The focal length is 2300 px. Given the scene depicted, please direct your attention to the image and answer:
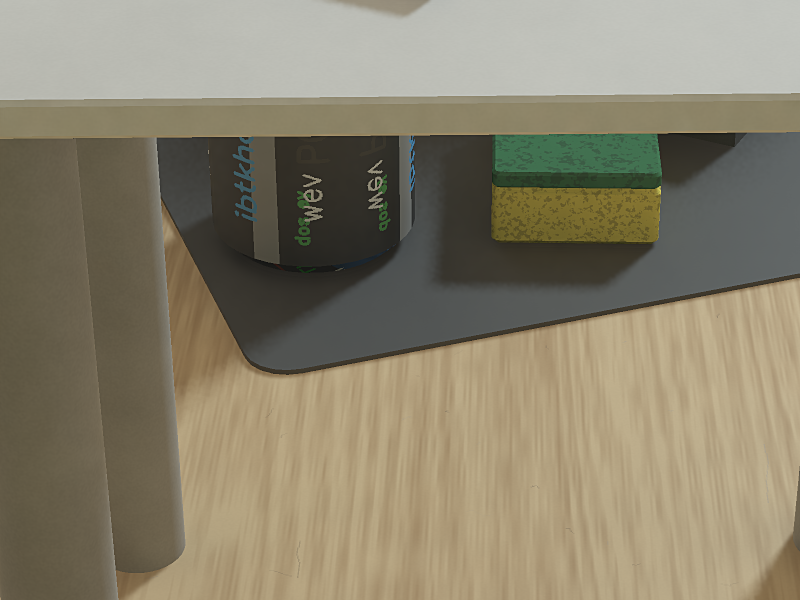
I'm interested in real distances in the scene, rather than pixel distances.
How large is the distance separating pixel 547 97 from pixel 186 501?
281mm

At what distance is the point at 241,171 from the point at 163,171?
0.088 meters

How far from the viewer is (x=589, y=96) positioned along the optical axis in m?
0.421

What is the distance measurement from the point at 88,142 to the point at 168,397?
8.3 centimetres

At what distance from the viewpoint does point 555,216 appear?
2.575 ft

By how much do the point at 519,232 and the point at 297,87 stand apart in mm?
369

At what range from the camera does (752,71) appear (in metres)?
0.429

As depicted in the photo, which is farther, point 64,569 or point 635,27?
point 64,569

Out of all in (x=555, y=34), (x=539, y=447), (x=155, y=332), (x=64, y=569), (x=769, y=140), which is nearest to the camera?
(x=555, y=34)

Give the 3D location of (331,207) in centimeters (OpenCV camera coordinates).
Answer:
(-2.3, -3.0, 75.8)

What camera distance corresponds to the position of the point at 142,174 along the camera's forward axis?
580mm

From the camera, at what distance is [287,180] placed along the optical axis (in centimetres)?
75.2

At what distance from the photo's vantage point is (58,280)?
44.8 centimetres

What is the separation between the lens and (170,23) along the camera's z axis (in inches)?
17.71

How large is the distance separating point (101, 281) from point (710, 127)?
0.217m

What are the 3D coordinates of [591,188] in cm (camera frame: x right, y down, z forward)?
(6.5, -3.8, 78.0)

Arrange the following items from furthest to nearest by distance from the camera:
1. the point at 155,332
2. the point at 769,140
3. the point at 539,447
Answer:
the point at 769,140 → the point at 539,447 → the point at 155,332

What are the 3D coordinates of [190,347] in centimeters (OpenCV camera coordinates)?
(-6.7, 1.5, 74.1)

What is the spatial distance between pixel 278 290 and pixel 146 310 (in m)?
0.170

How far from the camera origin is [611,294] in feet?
2.503

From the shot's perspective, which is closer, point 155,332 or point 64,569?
point 64,569

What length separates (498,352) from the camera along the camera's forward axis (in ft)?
2.416
